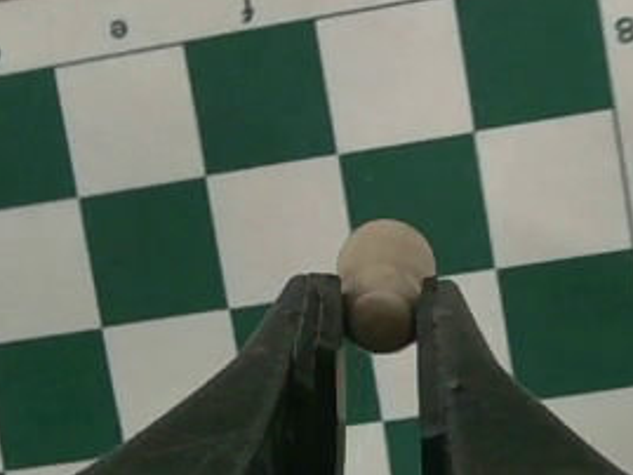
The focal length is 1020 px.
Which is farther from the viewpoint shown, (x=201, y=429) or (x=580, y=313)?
(x=580, y=313)

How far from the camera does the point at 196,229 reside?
28.6cm

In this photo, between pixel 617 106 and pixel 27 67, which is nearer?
pixel 617 106

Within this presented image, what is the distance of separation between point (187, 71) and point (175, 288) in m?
0.060

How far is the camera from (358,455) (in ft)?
0.939

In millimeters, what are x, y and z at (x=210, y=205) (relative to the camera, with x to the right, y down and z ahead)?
(-28, -9, 285)

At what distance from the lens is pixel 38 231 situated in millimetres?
295

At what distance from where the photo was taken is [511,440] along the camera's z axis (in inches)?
3.36

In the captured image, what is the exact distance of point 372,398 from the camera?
28.4 cm

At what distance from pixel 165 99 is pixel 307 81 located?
0.040 meters

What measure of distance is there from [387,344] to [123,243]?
0.521 feet

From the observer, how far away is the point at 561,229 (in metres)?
0.267

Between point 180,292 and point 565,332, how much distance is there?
106 mm

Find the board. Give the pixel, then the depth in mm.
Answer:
(125,146), 287 mm

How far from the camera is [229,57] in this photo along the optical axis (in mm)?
278

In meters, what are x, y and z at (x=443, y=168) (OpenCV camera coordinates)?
(0.034, -0.019, 0.271)

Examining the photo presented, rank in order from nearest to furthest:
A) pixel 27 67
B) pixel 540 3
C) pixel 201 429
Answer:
pixel 201 429, pixel 540 3, pixel 27 67

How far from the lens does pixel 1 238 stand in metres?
0.298
